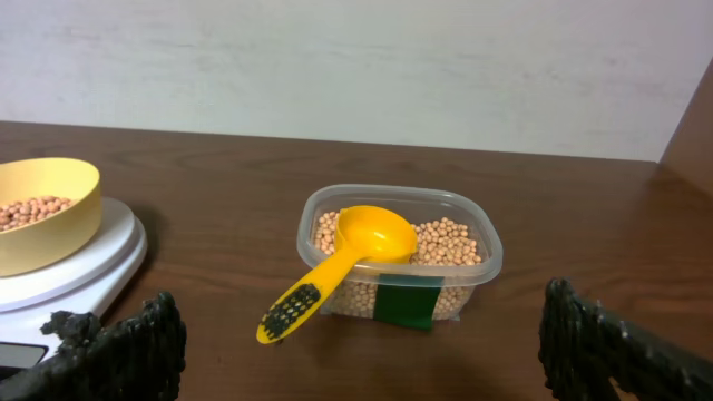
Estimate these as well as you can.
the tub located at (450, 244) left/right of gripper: right
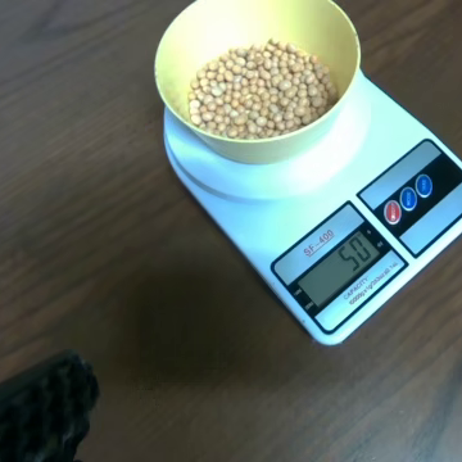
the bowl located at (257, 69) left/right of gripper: left
